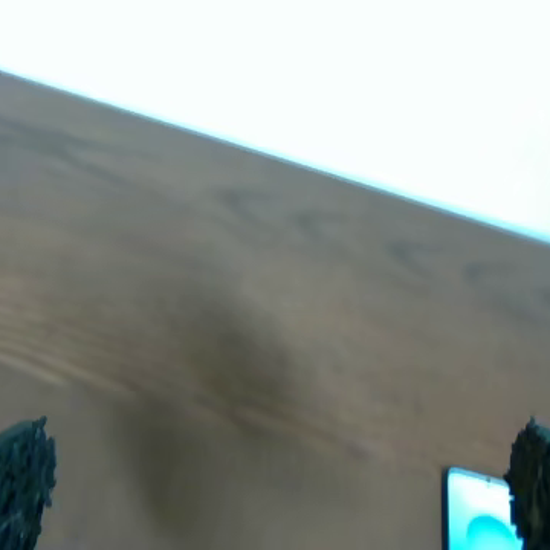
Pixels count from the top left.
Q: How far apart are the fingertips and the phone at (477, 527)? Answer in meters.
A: Around 0.360 meters, I'd say.
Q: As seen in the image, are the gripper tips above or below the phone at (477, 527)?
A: In the image, the gripper tips are above the phone at (477, 527).
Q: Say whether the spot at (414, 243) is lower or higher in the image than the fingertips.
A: In the image, the spot at (414, 243) appears higher than the fingertips.
